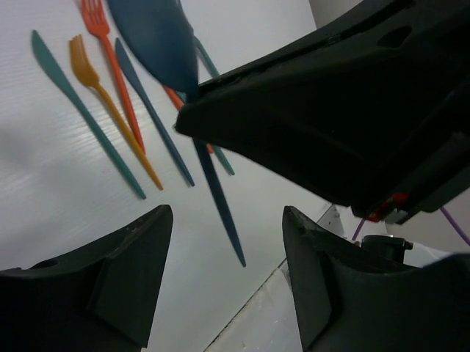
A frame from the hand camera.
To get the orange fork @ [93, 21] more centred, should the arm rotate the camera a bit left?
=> yes
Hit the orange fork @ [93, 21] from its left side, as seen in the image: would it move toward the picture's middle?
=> yes
